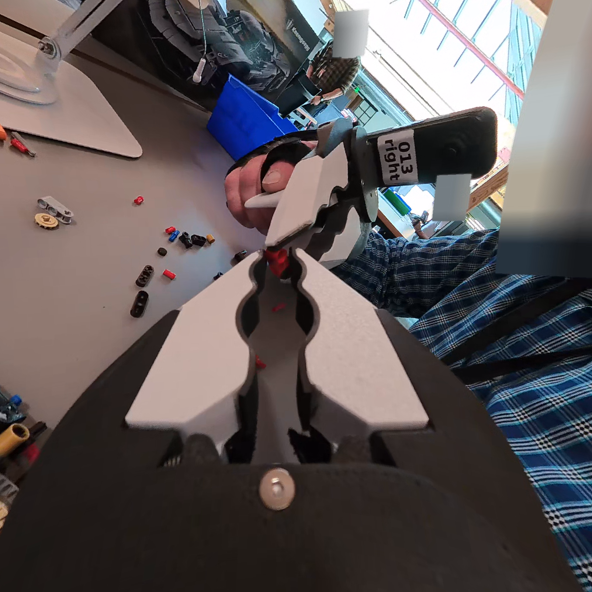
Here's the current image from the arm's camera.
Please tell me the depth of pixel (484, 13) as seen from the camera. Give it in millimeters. Around 4278mm
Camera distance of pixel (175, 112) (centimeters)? Around 50cm
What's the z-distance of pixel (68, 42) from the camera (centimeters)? Around 28cm
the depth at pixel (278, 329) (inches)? Around 13in
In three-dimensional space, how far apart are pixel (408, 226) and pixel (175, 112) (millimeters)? Around 1891mm
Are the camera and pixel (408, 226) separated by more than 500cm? No
